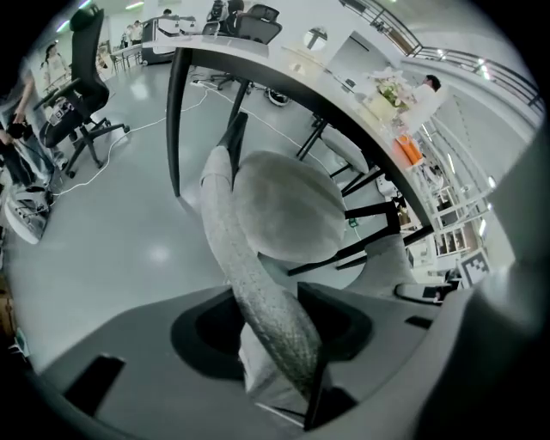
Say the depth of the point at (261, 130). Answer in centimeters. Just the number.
113.0
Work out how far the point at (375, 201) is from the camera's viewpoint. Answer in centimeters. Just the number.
156.7
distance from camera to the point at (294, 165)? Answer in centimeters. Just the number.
43.5
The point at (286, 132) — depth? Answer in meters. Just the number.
1.269
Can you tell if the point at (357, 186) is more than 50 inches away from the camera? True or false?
False
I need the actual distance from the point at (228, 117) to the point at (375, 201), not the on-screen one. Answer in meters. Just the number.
2.095
